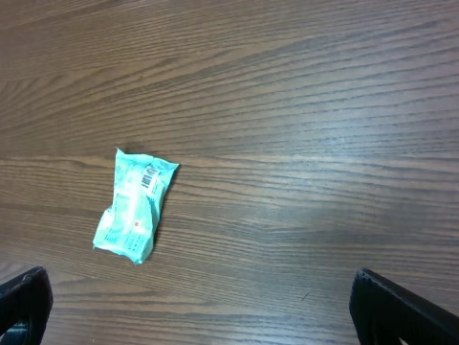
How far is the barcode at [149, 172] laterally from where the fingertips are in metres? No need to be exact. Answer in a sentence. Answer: The off-center distance of the barcode at [149, 172] from the gripper centerline is 0.06 m left.
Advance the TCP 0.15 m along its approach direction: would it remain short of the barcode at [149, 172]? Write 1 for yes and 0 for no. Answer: 1
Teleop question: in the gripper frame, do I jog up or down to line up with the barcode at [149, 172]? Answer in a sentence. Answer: In the gripper's frame, the vertical direction toward the barcode at [149, 172] is down.
